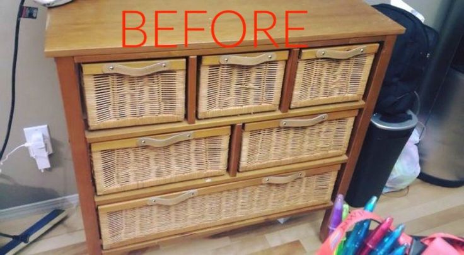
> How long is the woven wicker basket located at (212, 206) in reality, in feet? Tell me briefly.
Best guess, 2.6 feet.
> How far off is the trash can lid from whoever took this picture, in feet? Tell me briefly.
7.5 feet or so.
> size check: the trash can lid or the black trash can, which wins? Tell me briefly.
the black trash can
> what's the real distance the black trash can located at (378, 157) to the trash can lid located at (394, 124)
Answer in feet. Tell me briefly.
Roughly 0.5 feet.
